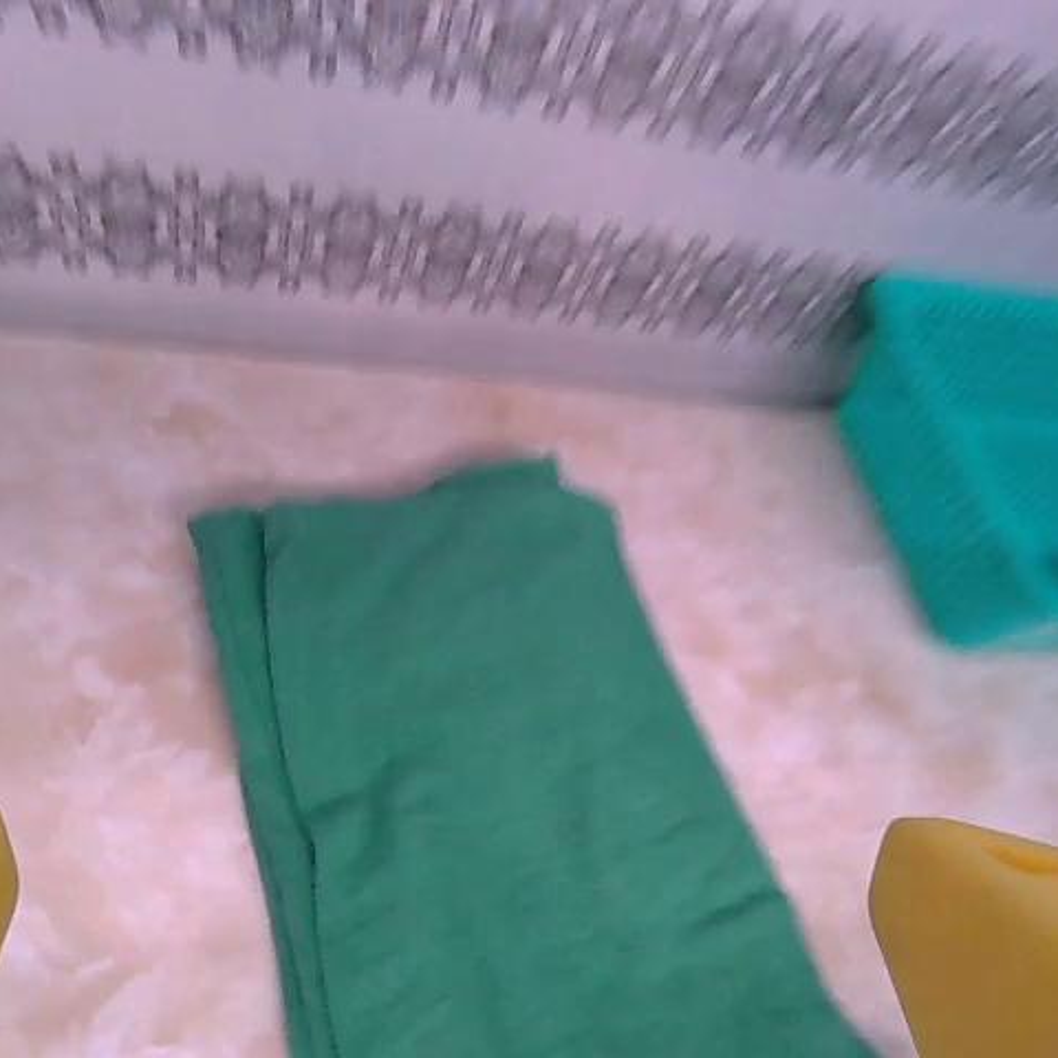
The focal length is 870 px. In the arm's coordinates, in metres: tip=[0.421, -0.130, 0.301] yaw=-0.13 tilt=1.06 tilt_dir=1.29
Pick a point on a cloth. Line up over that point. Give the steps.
Cloth: at (512, 865)
Where the gripper would land: (240, 1029)
Offset right in the picture ≈ 0.114 m
Offset up in the picture ≈ 0.068 m
Picture right, in the arm's axes = (cos(yaw), sin(yaw)) = (cos(-0.13), sin(-0.13)) = (0.992, -0.130)
Picture up, in the arm's axes = (-sin(yaw), cos(yaw)) = (0.130, 0.992)
Move = offset right · picture right + offset up · picture up = 0.114 · (0.992, -0.130) + 0.068 · (0.130, 0.992) = (0.122, 0.053) m
New position = tip + move = (0.421, -0.130) + (0.122, 0.053) = (0.543, -0.077) m
Distance to move = √(0.122² + 0.053²) = 0.133 m
Lined up to begin with (within 0.02 m)? 0.133 ≥ 0.02, so no
